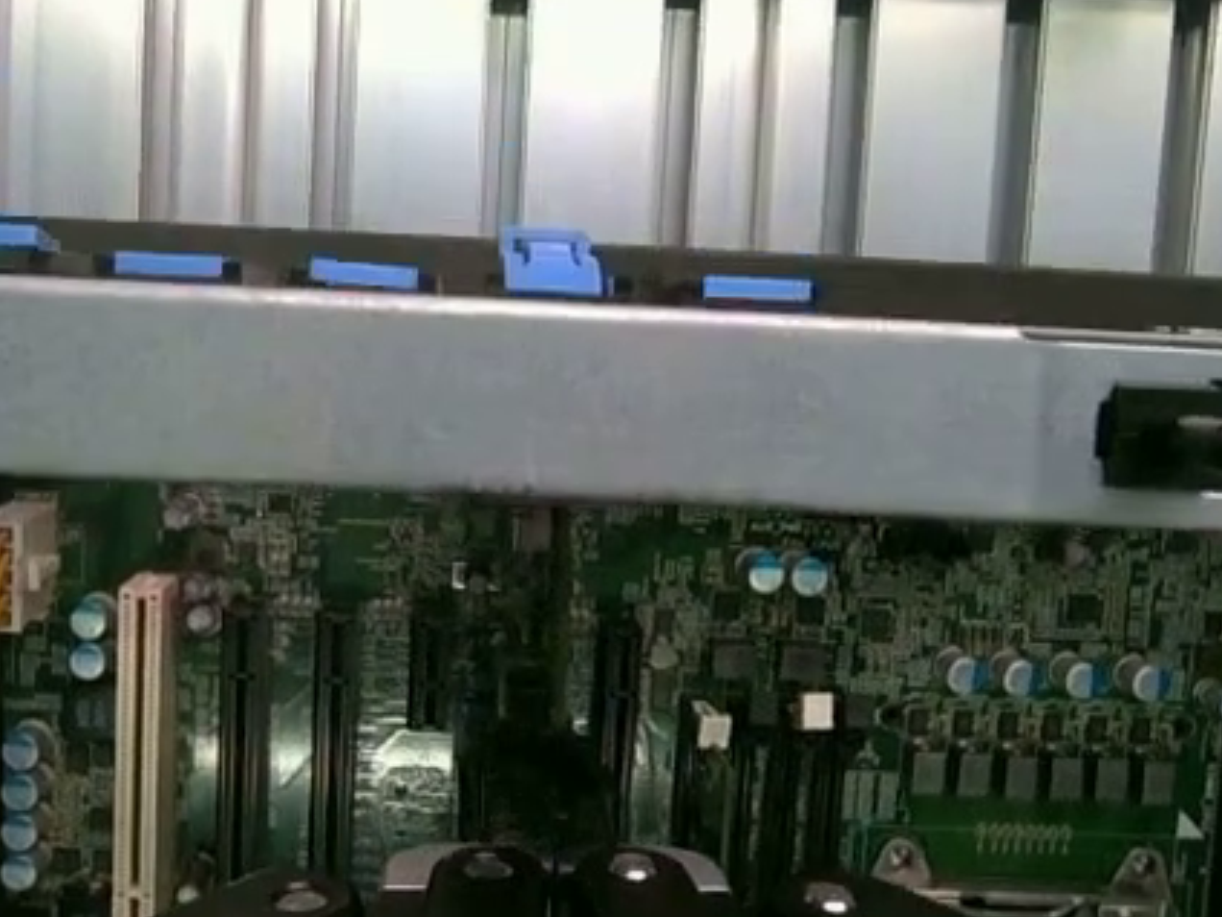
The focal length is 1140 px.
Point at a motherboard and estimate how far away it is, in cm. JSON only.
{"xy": [978, 716], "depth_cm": 25.2}
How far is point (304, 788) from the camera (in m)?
0.252
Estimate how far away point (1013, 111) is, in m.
0.263
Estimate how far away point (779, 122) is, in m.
0.262
